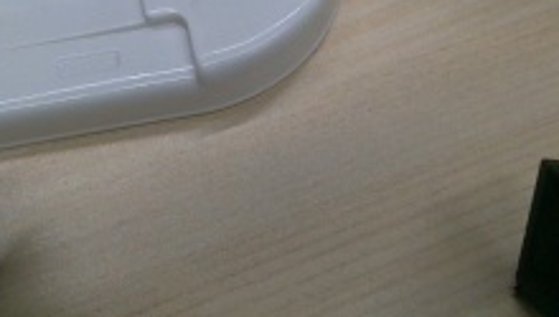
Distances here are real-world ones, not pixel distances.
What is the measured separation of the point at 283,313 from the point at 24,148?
0.195 feet

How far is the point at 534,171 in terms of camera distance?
0.380 feet

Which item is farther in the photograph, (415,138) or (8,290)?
(415,138)

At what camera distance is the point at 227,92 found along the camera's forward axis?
108 millimetres

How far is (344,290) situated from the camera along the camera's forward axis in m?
0.101

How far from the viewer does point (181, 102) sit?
0.350ft

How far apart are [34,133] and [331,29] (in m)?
0.068

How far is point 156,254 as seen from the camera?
0.325 ft

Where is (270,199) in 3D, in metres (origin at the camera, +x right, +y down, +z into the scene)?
(-0.002, 0.008, 0.106)

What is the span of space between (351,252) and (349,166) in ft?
0.057

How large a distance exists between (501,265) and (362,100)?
0.041m

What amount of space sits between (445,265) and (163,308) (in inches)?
2.03

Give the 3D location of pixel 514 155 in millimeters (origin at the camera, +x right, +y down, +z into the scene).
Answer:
(46, -1, 117)

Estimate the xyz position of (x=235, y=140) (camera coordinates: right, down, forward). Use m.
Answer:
(-0.009, -0.004, 0.111)

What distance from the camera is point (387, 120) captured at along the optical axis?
0.383 ft

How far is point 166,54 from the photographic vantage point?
104mm

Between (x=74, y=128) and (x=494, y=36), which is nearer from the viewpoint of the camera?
(x=74, y=128)

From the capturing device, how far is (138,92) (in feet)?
0.336

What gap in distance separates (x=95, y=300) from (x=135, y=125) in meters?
0.035

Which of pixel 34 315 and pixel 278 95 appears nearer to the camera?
pixel 34 315

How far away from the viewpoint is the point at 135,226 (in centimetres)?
10.1
